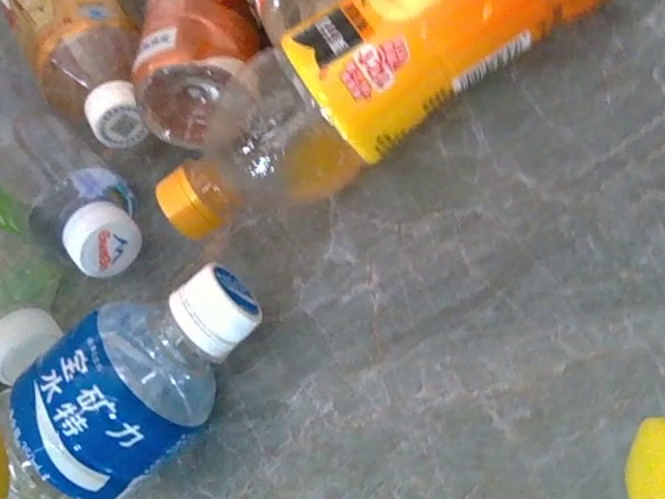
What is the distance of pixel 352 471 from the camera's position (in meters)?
0.228

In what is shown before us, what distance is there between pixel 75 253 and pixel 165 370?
86 millimetres

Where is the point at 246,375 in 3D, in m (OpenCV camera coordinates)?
(-0.036, 0.052, 0.262)

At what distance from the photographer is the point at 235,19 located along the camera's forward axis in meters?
0.283

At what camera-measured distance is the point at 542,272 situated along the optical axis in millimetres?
224

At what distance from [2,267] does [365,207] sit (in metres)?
0.171

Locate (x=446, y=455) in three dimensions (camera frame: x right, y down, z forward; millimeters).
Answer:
(38, 69, 216)

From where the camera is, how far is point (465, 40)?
0.724 ft

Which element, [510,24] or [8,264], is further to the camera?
[8,264]

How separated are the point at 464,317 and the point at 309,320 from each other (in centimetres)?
6.4

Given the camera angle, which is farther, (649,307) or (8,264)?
(8,264)

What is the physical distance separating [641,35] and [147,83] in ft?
0.662

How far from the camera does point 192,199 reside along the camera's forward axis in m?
0.251

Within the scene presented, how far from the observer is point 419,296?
240 mm

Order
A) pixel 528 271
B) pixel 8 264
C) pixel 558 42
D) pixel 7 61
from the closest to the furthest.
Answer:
pixel 528 271 → pixel 558 42 → pixel 8 264 → pixel 7 61

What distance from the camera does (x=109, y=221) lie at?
0.278 metres

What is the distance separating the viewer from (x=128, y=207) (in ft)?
1.058
